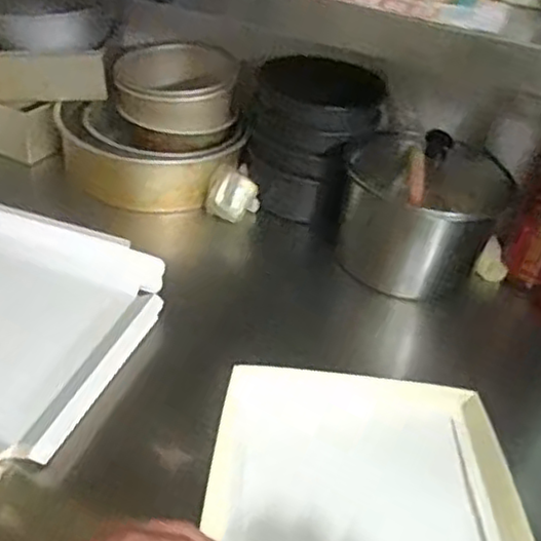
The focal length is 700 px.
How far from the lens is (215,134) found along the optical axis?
0.930m

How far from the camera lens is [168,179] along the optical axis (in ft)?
2.868

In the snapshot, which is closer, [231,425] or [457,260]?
[231,425]

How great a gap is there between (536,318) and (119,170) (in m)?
0.525

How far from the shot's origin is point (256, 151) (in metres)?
0.923

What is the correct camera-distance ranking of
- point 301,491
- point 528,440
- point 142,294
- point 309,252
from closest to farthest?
point 301,491
point 142,294
point 528,440
point 309,252

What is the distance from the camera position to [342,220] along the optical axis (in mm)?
838

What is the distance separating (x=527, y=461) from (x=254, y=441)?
1.242 ft

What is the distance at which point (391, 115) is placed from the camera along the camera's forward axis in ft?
2.917

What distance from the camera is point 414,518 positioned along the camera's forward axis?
0.577 meters

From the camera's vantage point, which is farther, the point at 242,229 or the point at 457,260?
the point at 242,229

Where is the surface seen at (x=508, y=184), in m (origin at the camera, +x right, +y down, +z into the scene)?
(0.275, -0.100, 0.837)

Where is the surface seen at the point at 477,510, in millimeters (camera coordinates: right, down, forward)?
(168, 196, 585)

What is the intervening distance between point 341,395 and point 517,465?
28.8 centimetres

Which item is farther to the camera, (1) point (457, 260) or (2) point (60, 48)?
(2) point (60, 48)

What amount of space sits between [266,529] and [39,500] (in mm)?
191

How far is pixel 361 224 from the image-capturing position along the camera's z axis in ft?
2.717

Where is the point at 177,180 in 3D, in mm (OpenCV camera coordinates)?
(-118, -114, 876)

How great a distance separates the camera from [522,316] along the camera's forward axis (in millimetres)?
848

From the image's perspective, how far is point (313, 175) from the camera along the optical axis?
0.907 meters

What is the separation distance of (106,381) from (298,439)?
18.4 cm

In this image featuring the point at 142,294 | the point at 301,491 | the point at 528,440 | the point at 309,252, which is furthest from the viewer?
the point at 309,252

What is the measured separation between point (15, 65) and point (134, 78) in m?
0.161
